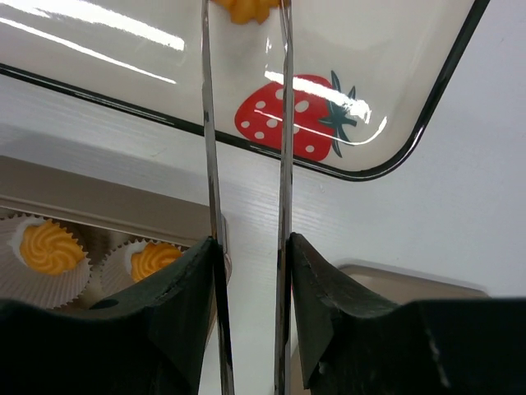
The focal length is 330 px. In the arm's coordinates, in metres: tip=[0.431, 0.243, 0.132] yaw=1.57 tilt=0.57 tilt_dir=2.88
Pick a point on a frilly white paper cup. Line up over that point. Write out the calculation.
Frilly white paper cup: at (25, 284)
Spot straight below the gripper: (236, 184)
Offset right in the image ≈ -0.155 m
Offset up in the image ≈ -0.062 m
Image right, in the arm's axes = (cos(yaw), sin(yaw)) = (cos(1.57), sin(1.57)) = (0.001, 1.000)
Image up, in the arm's axes = (-sin(yaw), cos(yaw)) = (-1.000, 0.001)
Move = offset right × image right + offset up × image up = -0.155 × (0.001, 1.000) + (-0.062) × (-1.000, 0.001) = (0.062, -0.155) m
Goal = tip + move = (0.431, 0.243) + (0.062, -0.155) = (0.493, 0.088) m
Length of the move = √(0.062² + (-0.155)²) = 0.167 m
Lined up to begin with (within 0.02 m)? 0.167 ≥ 0.02, so no
